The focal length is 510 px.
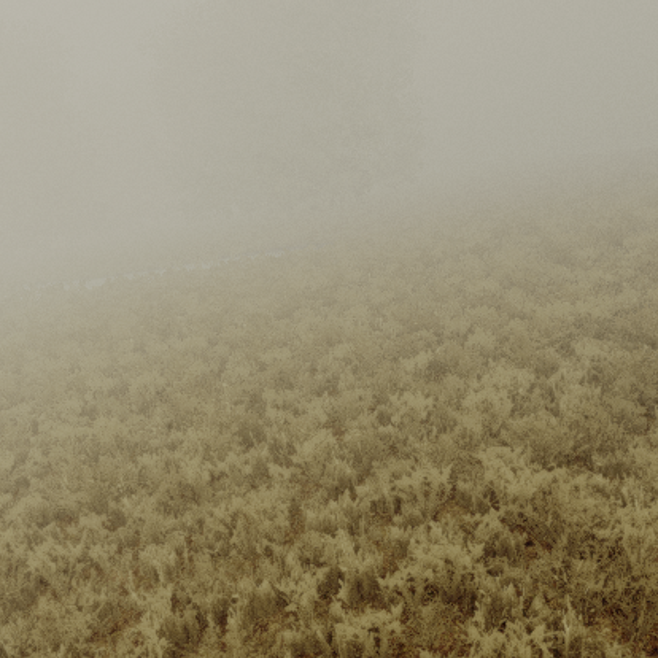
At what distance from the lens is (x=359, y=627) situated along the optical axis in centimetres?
353

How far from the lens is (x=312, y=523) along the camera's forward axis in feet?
16.6

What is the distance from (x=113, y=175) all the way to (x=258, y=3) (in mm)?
28075

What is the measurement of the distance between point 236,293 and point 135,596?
37.7ft

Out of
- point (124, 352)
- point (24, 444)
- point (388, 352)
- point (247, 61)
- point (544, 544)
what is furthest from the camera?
point (247, 61)

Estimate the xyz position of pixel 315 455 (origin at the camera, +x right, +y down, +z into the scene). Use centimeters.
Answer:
(-19, 150, 595)

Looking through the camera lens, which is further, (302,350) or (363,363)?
(302,350)

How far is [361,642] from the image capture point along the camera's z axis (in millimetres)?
3668

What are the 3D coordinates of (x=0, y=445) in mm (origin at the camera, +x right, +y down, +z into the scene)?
(-5149, 1829, 7282)

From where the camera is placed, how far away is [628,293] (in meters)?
10.7

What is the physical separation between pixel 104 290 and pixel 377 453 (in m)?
16.8

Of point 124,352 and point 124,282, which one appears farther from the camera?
point 124,282

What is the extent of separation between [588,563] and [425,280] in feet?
34.4

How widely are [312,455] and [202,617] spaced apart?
2155 mm

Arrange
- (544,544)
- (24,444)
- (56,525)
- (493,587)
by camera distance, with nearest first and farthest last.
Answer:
(493,587), (544,544), (56,525), (24,444)

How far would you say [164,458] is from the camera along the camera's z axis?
6.37 metres

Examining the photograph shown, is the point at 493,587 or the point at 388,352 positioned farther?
the point at 388,352

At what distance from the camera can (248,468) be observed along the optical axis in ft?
19.7

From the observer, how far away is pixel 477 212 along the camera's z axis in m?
26.6

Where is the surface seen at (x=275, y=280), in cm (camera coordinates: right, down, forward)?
(-186, -159, 1696)
